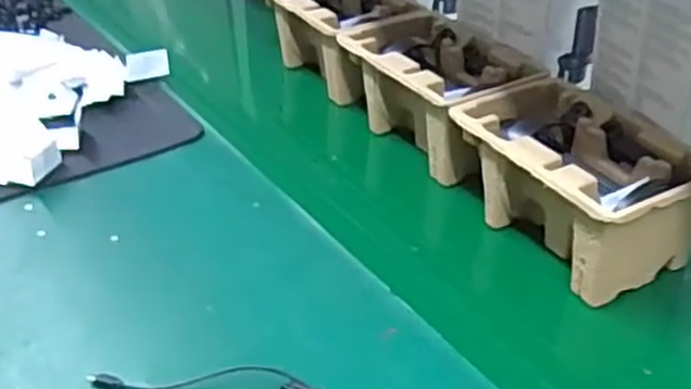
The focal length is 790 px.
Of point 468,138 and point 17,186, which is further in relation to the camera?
point 17,186

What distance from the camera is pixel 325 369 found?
0.623m

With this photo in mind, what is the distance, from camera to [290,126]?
1113 millimetres

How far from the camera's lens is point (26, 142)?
0.879 metres

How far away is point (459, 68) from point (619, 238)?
0.321m

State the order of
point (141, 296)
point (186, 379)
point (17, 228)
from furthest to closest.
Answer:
point (17, 228)
point (141, 296)
point (186, 379)

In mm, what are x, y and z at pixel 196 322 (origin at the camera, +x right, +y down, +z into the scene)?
(-124, 107, 672)

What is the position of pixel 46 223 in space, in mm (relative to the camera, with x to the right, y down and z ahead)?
(-291, 28, 791)

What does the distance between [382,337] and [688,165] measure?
1.006ft

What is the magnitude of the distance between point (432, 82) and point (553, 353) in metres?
0.300

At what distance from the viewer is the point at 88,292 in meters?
0.704

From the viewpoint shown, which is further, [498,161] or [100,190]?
[100,190]

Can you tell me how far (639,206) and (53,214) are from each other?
559 millimetres

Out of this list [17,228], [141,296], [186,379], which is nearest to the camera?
[186,379]

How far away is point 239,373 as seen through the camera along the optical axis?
62.2 cm

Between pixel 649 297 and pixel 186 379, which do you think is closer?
pixel 186 379

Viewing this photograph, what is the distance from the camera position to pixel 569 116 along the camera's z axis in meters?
0.753

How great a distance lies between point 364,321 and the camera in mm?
663

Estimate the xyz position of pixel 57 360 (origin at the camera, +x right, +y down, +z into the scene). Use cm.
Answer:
(-22.5, 13.0, 63.8)

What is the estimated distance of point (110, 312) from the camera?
681 millimetres

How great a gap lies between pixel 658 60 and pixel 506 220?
0.680 feet

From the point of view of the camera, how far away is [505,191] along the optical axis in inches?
29.11

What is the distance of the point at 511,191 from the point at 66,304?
0.409 m
